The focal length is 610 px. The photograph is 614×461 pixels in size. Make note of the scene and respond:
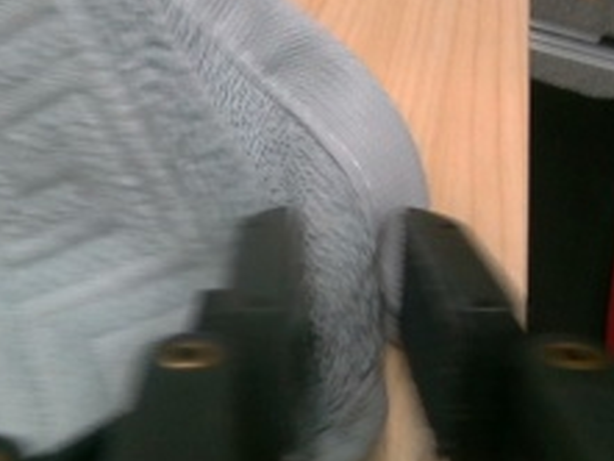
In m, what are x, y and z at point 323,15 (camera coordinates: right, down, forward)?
(0.004, -0.060, 0.168)

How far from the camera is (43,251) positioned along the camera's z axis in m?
0.123

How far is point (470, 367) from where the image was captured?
0.253 ft

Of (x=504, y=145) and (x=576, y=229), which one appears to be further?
(x=576, y=229)

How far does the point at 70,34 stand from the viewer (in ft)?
0.456

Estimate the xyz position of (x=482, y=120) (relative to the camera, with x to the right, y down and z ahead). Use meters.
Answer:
(0.045, -0.028, 0.155)

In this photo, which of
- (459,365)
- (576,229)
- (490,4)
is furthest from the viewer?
(576,229)

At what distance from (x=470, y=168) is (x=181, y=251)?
7.2 cm

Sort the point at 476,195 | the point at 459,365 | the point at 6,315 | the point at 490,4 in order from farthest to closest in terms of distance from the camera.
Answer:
the point at 490,4 → the point at 476,195 → the point at 6,315 → the point at 459,365

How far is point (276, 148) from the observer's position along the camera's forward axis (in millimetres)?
129

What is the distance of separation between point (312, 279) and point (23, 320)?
0.180 feet

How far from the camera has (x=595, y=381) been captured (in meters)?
0.066

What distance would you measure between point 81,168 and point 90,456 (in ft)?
0.248

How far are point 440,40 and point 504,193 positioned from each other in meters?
0.053

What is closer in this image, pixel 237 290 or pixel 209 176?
pixel 237 290

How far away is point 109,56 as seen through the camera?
13.7cm

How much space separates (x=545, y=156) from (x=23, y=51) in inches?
8.00

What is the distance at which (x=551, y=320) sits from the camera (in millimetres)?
219

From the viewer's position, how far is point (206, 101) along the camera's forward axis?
0.452 ft

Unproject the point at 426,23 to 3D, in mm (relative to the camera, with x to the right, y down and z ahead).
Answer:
(34, -59, 173)

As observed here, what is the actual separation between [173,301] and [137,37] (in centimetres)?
7.1

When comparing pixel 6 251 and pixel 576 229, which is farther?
pixel 576 229

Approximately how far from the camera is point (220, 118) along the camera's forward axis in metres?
0.135
